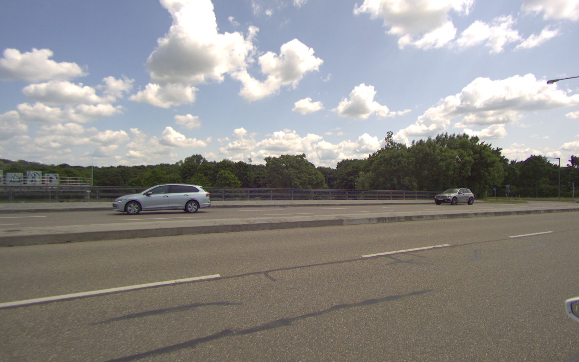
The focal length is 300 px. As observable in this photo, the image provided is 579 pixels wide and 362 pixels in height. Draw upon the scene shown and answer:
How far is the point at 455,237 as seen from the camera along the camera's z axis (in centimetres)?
787

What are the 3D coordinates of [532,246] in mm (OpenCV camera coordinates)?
(5712, 1456, 7054)

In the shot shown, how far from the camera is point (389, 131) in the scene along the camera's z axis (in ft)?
205

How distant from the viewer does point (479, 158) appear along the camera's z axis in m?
42.0

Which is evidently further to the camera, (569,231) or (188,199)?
(188,199)

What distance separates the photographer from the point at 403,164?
38.6 m

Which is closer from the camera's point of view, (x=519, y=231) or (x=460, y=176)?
(x=519, y=231)

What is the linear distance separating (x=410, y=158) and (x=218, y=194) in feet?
99.3

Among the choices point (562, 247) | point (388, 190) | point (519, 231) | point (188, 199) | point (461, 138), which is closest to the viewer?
point (562, 247)

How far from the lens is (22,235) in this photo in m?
6.15

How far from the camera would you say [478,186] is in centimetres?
4810

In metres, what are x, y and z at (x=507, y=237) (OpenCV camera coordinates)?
(5.89, 1.42, 8.08)

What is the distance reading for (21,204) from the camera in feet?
51.7

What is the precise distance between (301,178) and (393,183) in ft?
119

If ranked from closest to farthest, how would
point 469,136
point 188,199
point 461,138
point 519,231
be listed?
point 519,231 < point 188,199 < point 461,138 < point 469,136

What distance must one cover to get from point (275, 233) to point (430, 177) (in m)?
41.3

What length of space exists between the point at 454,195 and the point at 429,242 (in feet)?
85.6

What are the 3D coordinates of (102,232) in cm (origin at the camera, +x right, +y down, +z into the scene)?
(-434, 108, 683)

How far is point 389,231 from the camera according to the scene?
27.9 feet

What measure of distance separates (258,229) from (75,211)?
34.3 feet

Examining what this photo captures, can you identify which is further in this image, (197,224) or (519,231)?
(519,231)

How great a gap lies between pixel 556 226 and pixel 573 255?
5686mm

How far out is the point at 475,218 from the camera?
12.1m
